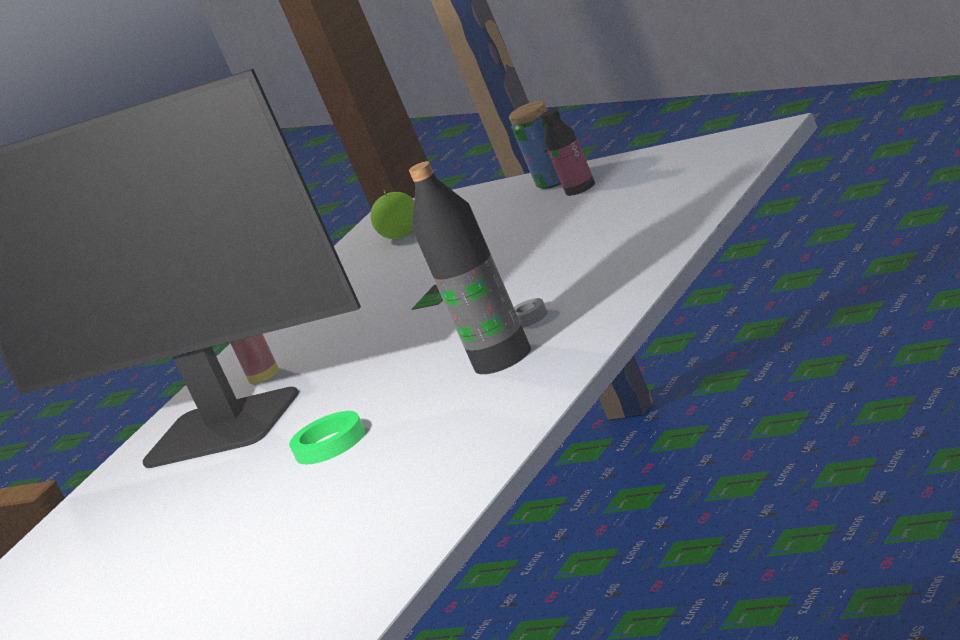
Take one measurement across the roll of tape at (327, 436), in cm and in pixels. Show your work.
True size ≈ 10.5 cm
Endpoints: (293, 454), (360, 420)
Apparent size = √((360 - 293)² + (454 - 420)²) = 75 px
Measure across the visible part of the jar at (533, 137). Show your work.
True size ≈ 14.5 cm
Endpoints: (526, 104), (544, 188)
Apparent size = √((544 - 526)² + (188 - 104)²) = 86 px
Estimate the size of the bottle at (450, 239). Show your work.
True size ≈ 31.9 cm
Endpoints: (418, 164), (506, 368)
Apparent size = √((506 - 418)² + (368 - 164)²) = 222 px
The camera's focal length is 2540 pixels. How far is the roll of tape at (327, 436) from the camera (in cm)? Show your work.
Distance from the camera = focal length × true size / apparent size = 2540 × 10.5 / 75 = 355.6 cm
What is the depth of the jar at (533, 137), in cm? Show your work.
Distance from the camera = focal length × true size / apparent size = 2540 × 14.5 / 86 = 428.3 cm
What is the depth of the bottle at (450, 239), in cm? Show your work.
Distance from the camera = focal length × true size / apparent size = 2540 × 31.9 / 222 = 365.0 cm
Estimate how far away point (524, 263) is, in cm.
397.7
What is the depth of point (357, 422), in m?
3.569
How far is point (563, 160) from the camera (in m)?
4.168
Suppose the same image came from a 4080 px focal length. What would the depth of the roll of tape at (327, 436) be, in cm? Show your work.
Distance from the camera = focal length × true size / apparent size = 4080 × 10.5 / 75 = 571.2 cm
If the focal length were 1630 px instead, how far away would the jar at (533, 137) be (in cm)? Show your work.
Distance from the camera = focal length × true size / apparent size = 1630 × 14.5 / 86 = 274.8 cm
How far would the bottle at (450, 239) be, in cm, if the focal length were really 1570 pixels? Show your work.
Distance from the camera = focal length × true size / apparent size = 1570 × 31.9 / 222 = 225.6 cm
